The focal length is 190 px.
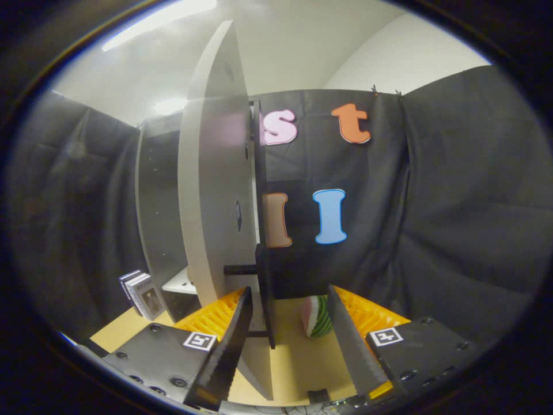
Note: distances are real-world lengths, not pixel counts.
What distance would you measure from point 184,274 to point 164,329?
27.17 inches

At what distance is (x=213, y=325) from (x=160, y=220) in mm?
630

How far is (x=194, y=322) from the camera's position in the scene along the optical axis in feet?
0.279

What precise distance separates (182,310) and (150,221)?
1.395 feet

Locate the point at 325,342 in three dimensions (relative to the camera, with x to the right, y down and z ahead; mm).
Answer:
(183, 615, 550)

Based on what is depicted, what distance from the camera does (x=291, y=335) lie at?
24.37 inches

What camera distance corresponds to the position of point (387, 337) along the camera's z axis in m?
0.054

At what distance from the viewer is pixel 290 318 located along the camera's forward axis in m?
0.741

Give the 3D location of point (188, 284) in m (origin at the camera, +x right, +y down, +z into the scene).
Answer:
(-0.313, 0.302, 0.558)

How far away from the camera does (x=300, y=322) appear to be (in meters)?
0.705

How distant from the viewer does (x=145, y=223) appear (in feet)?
1.634

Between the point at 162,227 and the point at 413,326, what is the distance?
28.71 inches

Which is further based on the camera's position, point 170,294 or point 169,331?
point 170,294

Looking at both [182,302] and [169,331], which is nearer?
[169,331]

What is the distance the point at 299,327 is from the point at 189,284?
20.27 inches

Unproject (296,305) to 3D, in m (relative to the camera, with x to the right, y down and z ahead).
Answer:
(0.098, 0.581, 0.850)

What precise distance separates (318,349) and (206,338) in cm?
73.4

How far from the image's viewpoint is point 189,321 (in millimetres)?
85

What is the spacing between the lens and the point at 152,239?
20.73 inches

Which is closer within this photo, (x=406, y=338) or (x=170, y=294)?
(x=406, y=338)

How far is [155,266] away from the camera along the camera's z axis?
511 mm
